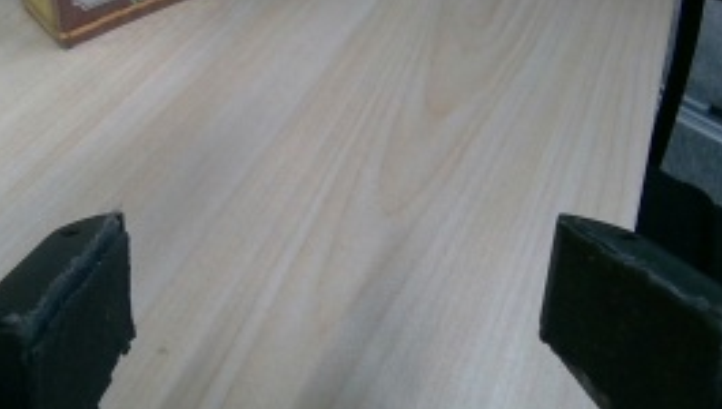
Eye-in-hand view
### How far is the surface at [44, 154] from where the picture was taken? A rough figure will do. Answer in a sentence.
From where the picture was taken, the surface at [44, 154] is about 14 cm away.

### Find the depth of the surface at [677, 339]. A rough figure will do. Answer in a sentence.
The surface at [677, 339] has a depth from the camera of 8 cm.

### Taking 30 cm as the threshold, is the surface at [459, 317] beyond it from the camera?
no

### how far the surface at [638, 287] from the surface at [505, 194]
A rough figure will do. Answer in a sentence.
The direct distance between the surface at [638, 287] and the surface at [505, 194] works out to 10 cm.

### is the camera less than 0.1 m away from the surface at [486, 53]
no

